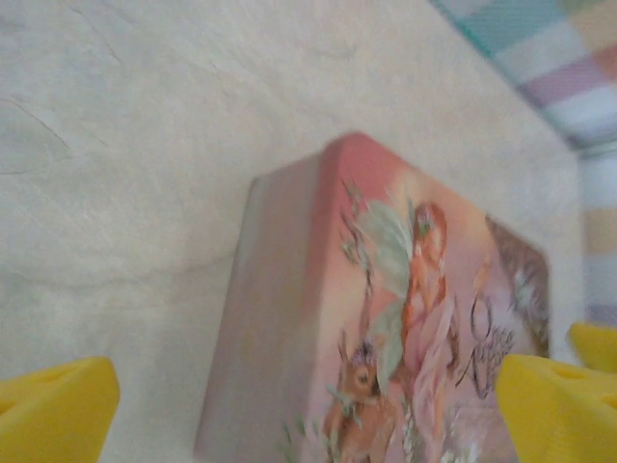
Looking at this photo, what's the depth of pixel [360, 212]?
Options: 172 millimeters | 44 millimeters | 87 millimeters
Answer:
172 millimeters
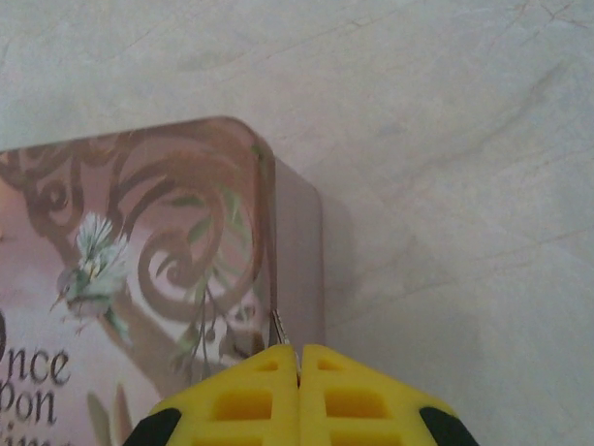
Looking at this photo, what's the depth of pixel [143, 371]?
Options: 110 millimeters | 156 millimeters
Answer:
110 millimeters
